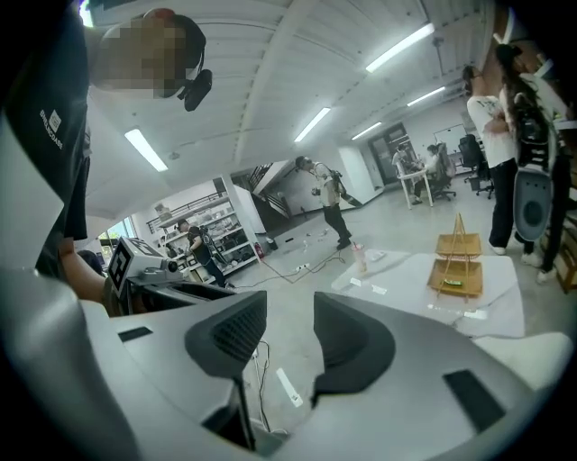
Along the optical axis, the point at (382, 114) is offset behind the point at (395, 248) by 1.5 meters.
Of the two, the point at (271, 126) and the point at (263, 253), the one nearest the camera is the point at (271, 126).
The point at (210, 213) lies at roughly 3.1 meters from the camera.
